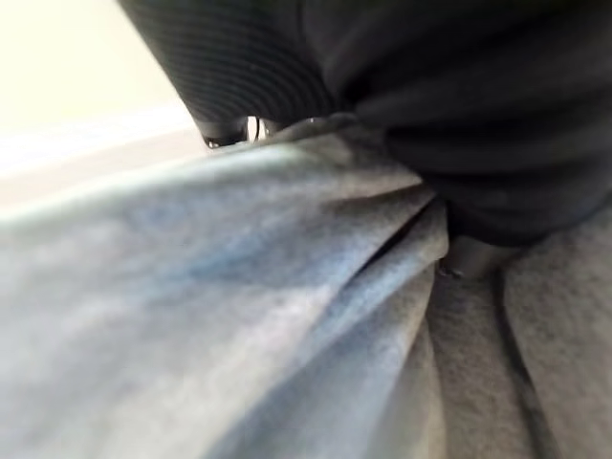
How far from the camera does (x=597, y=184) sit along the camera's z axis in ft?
0.180

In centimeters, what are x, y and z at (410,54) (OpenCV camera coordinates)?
(1.6, -3.2, 5.0)

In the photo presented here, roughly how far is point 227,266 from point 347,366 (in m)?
0.042

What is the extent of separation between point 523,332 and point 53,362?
0.120 meters

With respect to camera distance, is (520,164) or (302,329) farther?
(302,329)

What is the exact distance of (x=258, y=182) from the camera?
0.260 feet

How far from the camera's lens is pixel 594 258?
64 mm

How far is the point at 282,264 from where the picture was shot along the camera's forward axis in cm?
8.1

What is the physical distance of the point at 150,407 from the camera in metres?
0.069

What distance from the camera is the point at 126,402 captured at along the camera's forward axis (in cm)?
7.0

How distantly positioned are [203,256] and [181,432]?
0.136 ft

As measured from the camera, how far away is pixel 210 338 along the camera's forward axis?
74 mm

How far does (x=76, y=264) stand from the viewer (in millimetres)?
80

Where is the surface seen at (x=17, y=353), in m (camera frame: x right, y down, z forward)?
(-0.074, 0.027, 0.074)

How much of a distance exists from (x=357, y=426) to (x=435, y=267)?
5.5 centimetres

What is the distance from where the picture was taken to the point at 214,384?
0.235 ft

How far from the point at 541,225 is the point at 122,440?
10.6 centimetres

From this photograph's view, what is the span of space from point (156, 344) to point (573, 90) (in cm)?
9.4

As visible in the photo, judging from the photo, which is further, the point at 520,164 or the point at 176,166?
the point at 176,166

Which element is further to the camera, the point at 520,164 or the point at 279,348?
the point at 279,348

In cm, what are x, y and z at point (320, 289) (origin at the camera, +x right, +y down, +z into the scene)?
(0.2, 1.1, 7.8)
